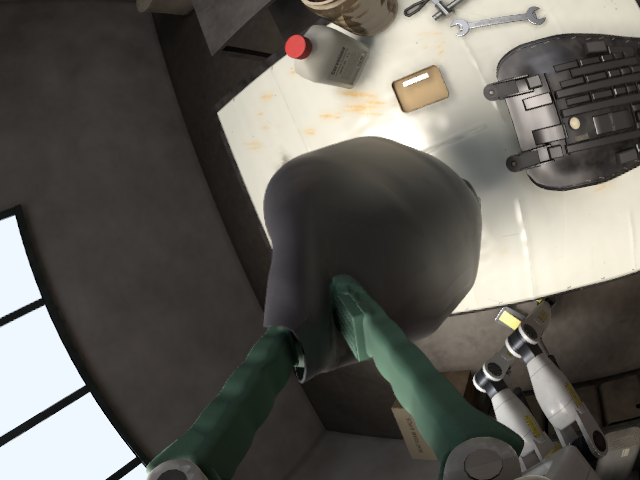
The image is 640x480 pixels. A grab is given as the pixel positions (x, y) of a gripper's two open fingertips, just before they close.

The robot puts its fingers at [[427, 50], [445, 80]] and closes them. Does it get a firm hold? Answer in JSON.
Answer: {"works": false, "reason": "slips"}

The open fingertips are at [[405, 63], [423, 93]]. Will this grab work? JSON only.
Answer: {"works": true}

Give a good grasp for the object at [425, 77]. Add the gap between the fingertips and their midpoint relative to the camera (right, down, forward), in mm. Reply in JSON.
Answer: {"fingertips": [[406, 67], [420, 90]], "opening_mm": 58, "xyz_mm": [197, -340, 577]}

